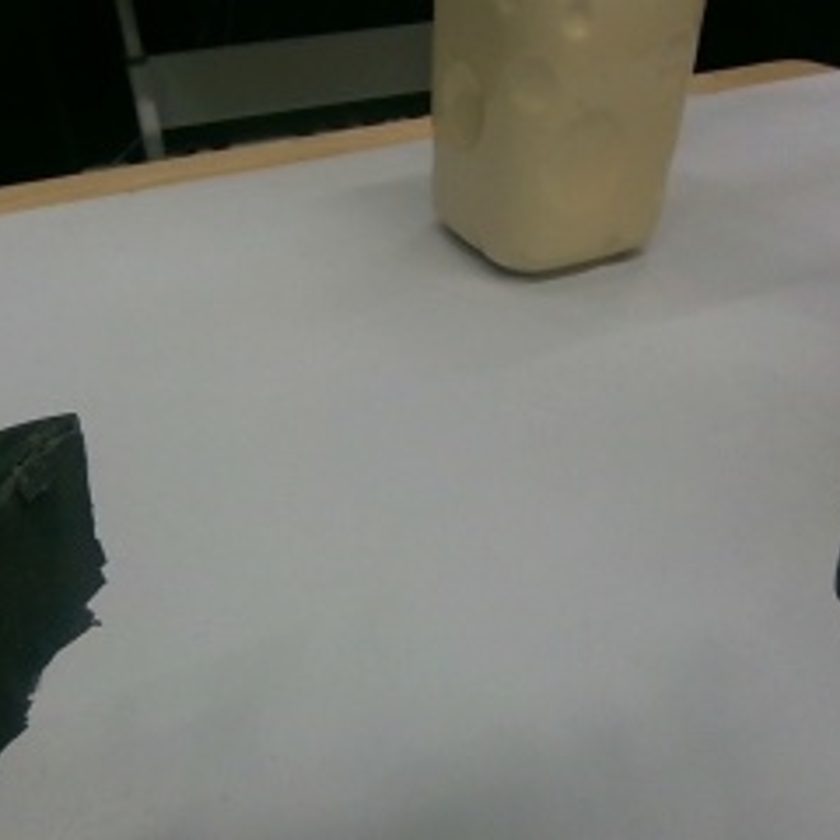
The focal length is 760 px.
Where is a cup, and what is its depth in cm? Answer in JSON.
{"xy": [561, 120], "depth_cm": 27.4}
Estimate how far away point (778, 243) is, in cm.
34.5
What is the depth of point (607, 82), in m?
0.27
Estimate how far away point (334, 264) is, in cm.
33.3
